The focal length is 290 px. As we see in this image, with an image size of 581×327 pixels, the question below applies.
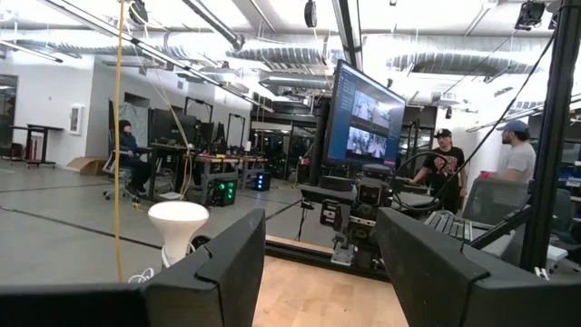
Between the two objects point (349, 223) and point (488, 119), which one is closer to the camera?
point (349, 223)

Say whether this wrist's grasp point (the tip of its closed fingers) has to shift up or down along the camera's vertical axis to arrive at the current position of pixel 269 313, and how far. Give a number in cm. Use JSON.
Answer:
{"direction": "down", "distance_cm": 24.5}

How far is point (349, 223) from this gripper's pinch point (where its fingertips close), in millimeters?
526

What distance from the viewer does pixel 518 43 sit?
12.969 feet

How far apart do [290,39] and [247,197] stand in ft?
9.158

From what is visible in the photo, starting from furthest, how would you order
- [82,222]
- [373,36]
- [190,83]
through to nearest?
[190,83], [373,36], [82,222]

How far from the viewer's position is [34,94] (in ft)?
19.023

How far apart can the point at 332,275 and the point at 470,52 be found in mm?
4476

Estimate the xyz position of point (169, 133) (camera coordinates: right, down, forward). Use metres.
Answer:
(-1.901, -0.501, 4.509)

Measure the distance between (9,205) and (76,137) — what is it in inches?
106.23

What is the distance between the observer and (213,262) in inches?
2.60

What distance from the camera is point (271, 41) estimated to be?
4.545 metres

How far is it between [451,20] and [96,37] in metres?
5.697

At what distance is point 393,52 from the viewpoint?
423.0 centimetres

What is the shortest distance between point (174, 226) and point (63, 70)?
7140mm

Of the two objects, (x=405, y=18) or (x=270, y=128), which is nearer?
(x=405, y=18)

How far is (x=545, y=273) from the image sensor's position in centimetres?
62.9

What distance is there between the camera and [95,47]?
5.132 m

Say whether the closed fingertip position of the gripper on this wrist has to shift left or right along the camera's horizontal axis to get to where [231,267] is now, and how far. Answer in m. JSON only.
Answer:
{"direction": "left", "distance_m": 0.024}

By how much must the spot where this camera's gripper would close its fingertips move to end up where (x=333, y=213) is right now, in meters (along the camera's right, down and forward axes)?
(0.075, 0.080, 0.506)

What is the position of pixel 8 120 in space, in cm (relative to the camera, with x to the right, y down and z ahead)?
(-568.9, -92.4, 582.7)

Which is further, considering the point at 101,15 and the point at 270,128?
the point at 270,128

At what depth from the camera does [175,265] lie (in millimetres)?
65

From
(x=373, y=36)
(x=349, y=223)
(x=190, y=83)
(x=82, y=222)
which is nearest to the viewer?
(x=349, y=223)

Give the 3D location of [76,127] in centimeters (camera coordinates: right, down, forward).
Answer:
(-423.1, -76.2, 569.3)

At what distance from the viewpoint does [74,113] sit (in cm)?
570.9

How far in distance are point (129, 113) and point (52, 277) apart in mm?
3459
